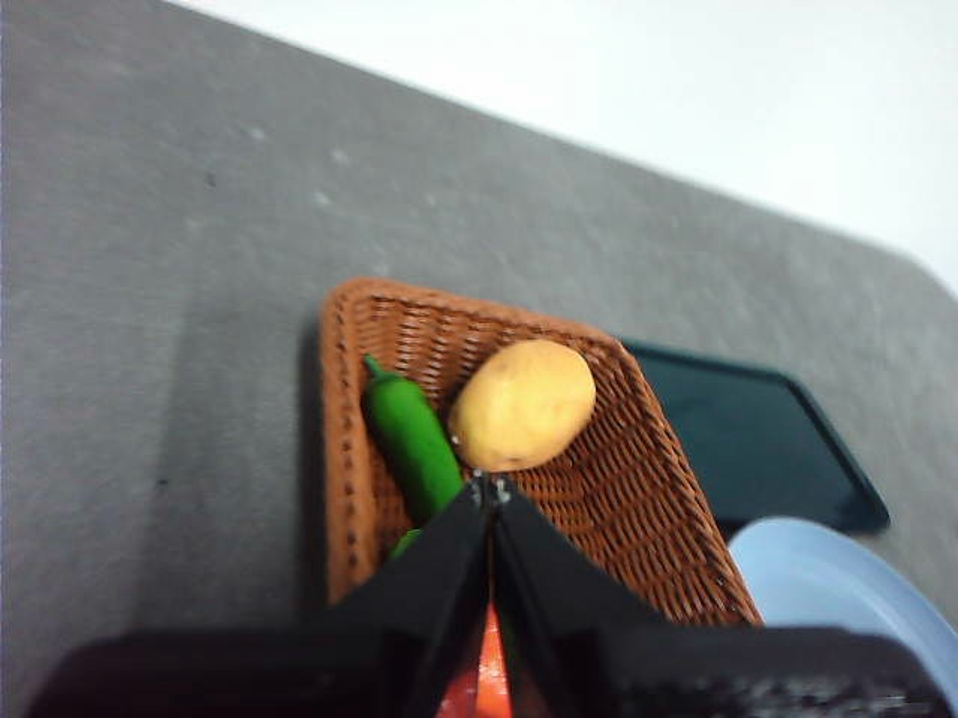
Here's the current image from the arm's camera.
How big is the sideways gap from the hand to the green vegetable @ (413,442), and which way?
3.7 cm left
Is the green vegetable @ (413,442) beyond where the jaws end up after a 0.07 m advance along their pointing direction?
Yes
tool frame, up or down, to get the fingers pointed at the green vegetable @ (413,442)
Down
